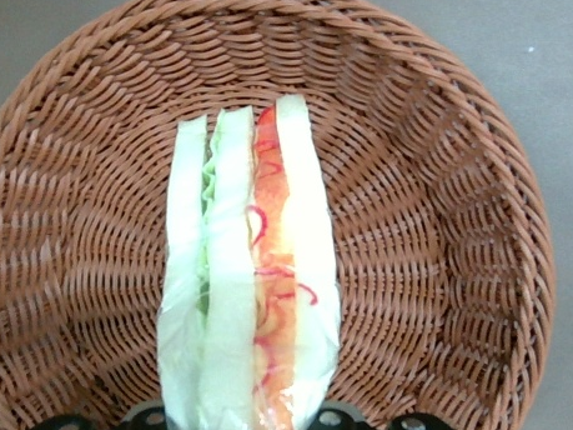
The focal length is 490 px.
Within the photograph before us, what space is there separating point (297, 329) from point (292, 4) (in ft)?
0.512

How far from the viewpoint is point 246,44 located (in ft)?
0.799

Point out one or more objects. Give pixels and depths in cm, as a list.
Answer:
- basket [435,204]: 26.2 cm
- sandwich [250,304]: 12.7 cm

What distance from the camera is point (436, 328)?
0.873 ft

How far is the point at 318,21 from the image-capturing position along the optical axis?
0.225 m

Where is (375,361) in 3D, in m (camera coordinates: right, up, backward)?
(0.050, -0.082, -0.269)

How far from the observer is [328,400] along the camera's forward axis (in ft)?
0.413

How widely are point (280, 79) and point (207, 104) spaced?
4.2 cm

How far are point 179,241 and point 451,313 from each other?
0.576ft

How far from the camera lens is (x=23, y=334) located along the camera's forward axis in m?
0.258

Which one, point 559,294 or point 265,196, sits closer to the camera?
point 265,196

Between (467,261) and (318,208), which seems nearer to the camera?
(318,208)

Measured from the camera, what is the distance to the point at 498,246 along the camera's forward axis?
0.231 metres

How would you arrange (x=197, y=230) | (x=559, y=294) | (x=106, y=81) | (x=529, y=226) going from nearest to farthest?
(x=197, y=230), (x=529, y=226), (x=106, y=81), (x=559, y=294)

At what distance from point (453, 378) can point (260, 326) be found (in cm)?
16.8

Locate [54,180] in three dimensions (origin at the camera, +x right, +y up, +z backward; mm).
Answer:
(-126, 19, -262)

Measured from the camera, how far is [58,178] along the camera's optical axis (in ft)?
0.868

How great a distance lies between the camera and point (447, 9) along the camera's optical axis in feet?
0.892
